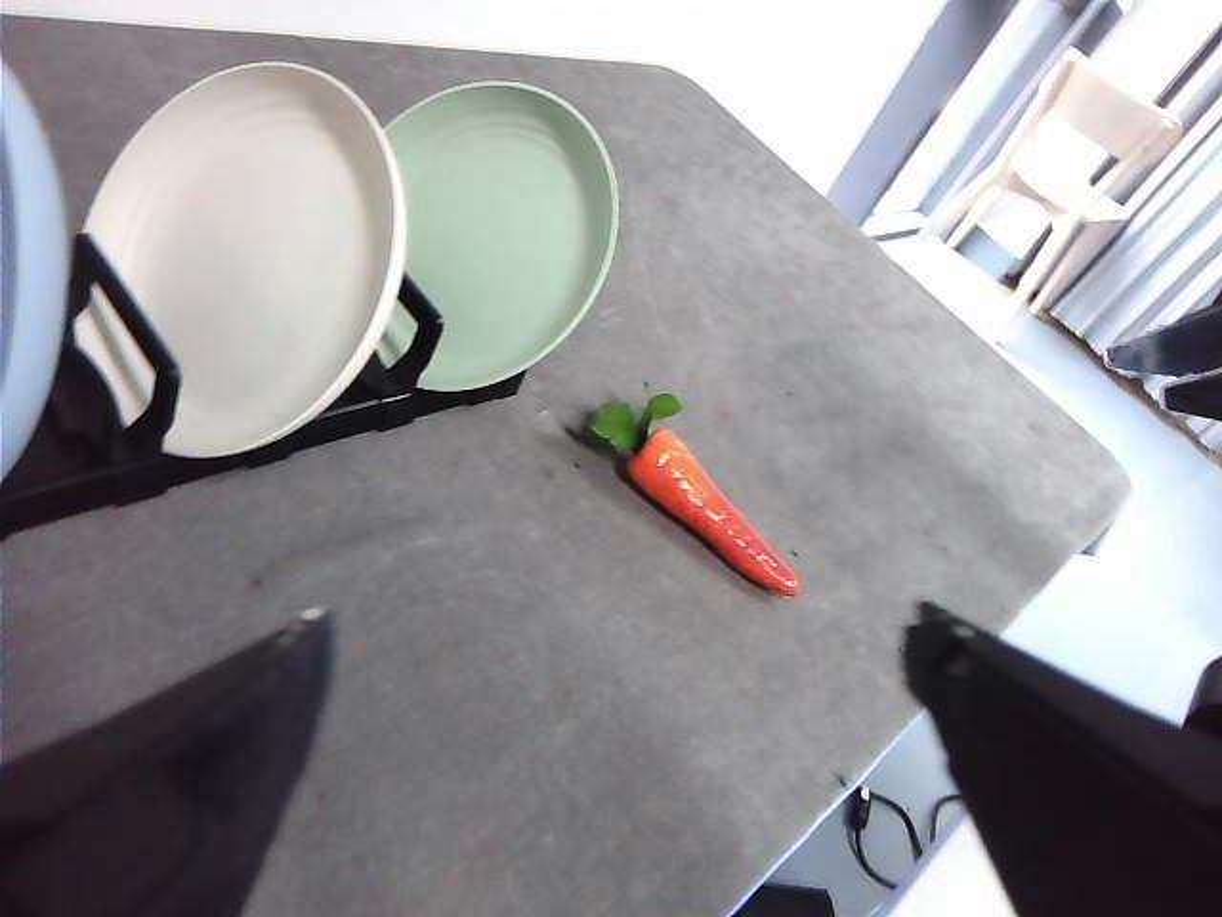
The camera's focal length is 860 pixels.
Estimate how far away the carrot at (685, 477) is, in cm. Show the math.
Physical size ≈ 16.6 cm
Edges: (627, 405), (777, 591)
Size in pixels = √((777 - 627)² + (591 - 405)²) = 239 px
Distance from the camera = focal length · physical size / size in pixels = 860 · 16.6 / 239 = 59.7 cm
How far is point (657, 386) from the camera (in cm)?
66.3
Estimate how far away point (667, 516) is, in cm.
57.1
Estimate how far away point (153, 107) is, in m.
0.636
